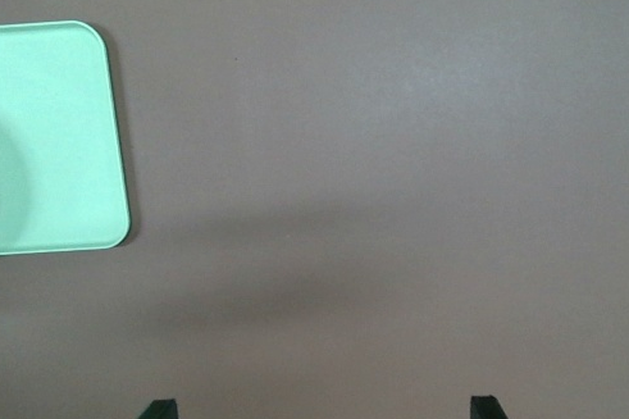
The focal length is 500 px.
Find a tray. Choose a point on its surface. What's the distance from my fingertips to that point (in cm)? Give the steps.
Where the fingertips would meet: at (325, 404), depth ≈ 16.4 cm
Tray: at (28, 92), depth ≈ 57.9 cm
Ahead = object depth - fingertip depth = 57.9 - 16.4 = 41.5 cm
Right of the fingertips ≈ -37.8 cm
Down from the fingertips ≈ -21.4 cm
Distance = √(ahead² + right² + down²) = √(41.5² + (-37.8)² + (-21.4)²) = 60.1 cm
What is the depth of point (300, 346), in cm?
62.7
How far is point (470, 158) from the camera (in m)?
0.58
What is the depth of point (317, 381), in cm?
63.4
